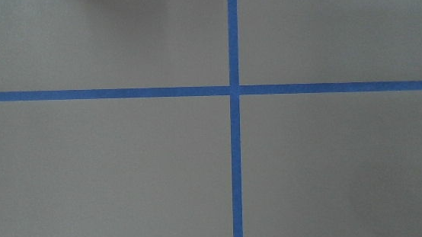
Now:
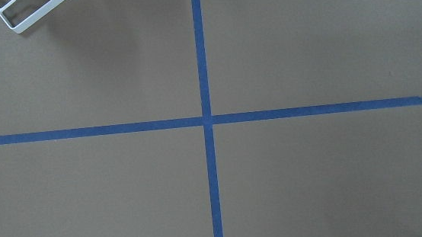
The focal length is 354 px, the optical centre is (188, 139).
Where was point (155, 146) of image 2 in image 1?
[177, 114]
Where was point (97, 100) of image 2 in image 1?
[119, 61]
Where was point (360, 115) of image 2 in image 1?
[396, 95]
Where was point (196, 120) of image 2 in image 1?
[222, 88]
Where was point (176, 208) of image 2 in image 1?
[195, 179]
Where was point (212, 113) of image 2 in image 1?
[240, 83]
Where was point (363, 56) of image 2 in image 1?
[406, 33]
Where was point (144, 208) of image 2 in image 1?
[162, 177]
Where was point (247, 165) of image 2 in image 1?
[272, 140]
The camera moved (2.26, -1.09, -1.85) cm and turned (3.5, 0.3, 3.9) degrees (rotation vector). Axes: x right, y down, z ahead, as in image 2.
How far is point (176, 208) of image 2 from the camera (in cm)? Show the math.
Match in image 1: (195, 179)
Lens distortion: small
Without the rotation = (195, 179) rotated by (-3.5, -0.3, -3.9) degrees = (197, 201)
Disparity in x = 197 − 176 = 21 px
Pixels from centre = 197 − 188 = 9 px
Depth = (focal length × move right − pixels from centre × move ahead) ÷ disparity = (354 × 2.26 − 9 × (-1.85)) ÷ 21 = (800.04 − (-16.65)) ÷ 21 = 816.69 ÷ 21 = 38.9 cm
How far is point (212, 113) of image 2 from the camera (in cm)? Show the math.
Match in image 1: (240, 83)
Lens distortion: small
Without the rotation = (240, 83) rotated by (-3.5, -0.3, -3.9) degrees = (235, 102)
Disparity in x = 235 − 212 = 23 px
Pixels from centre = 235 − 188 = 47 px
Depth = (focal length × move right − pixels from centre × move ahead) ÷ disparity = (354 × 2.26 − 47 × (-1.85)) ÷ 23 = (800.04 − (-86.95)) ÷ 23 = 886.99 ÷ 23 = 38.6 cm
